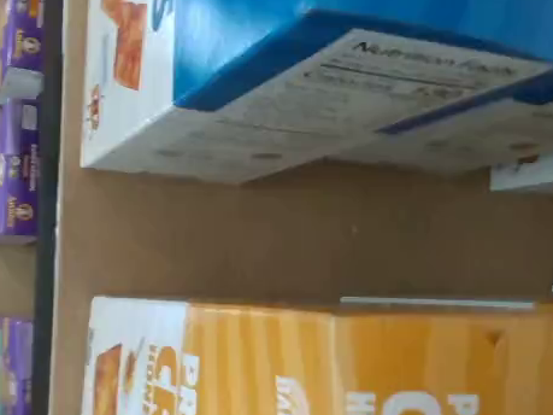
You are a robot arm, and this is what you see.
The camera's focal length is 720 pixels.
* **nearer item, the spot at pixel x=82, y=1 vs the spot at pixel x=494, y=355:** spot at pixel x=494, y=355
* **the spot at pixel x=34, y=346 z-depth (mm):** 354
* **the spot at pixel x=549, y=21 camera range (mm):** 142
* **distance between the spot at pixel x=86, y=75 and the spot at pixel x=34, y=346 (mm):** 137
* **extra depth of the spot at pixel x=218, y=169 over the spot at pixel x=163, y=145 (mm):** 47
